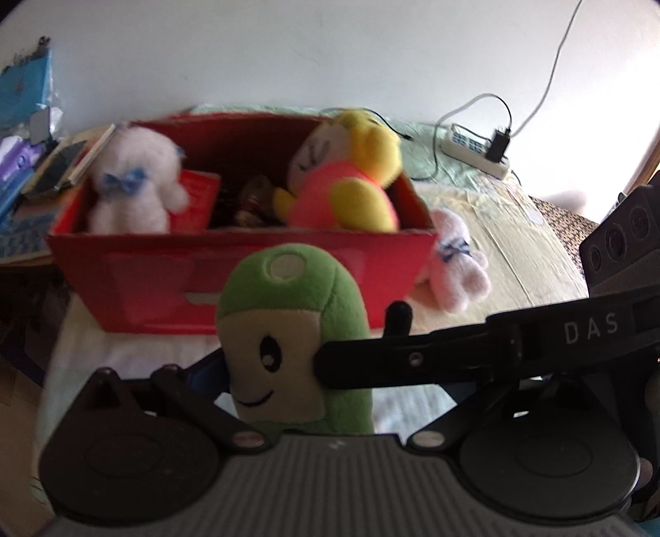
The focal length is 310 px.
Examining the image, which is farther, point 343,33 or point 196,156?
point 343,33

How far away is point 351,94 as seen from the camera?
633 millimetres

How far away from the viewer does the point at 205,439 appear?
0.183 ft

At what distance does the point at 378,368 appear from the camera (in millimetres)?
99

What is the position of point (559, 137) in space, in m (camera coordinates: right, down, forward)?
(0.705, -0.440, 0.730)

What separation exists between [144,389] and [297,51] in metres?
0.693

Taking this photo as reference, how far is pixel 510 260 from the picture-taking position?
419 mm

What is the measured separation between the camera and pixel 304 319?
109 mm

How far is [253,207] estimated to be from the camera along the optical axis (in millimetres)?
308

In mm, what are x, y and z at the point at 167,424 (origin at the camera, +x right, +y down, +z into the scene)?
(-41, 36, 58)

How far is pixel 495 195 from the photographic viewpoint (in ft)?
1.783

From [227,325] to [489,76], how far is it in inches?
32.69

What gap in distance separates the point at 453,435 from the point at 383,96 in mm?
748

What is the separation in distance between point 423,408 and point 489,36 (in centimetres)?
79.4

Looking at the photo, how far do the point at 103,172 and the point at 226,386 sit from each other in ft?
0.635

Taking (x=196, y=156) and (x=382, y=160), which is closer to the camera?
(x=382, y=160)

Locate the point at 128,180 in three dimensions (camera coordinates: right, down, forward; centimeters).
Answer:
(-15.9, -7.0, 18.2)

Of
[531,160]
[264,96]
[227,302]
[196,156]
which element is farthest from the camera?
[531,160]

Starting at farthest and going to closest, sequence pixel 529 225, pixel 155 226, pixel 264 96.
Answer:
1. pixel 264 96
2. pixel 529 225
3. pixel 155 226

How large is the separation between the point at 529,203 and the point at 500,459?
66.2cm

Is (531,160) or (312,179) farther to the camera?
(531,160)

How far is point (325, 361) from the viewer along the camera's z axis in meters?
0.106

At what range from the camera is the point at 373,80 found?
0.609 metres
